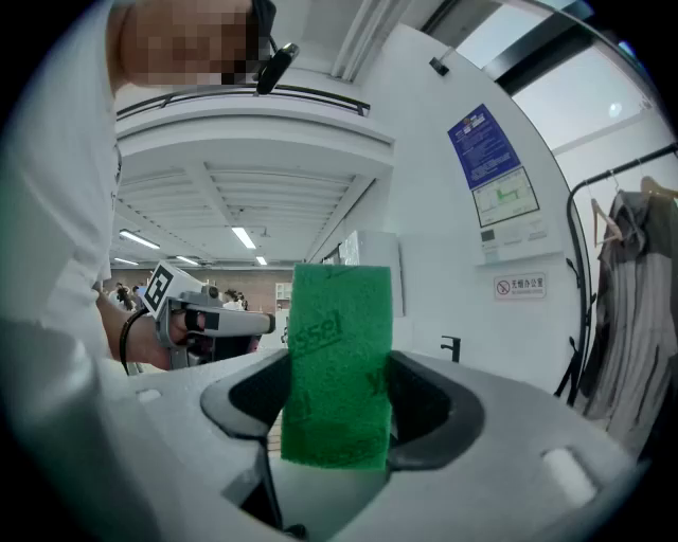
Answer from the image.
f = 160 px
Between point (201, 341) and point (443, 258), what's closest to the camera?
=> point (201, 341)
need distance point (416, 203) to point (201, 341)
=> about 136 cm
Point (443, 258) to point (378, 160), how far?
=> about 106 cm
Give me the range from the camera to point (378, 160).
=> about 129 cm
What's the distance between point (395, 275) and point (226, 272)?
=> about 678 cm
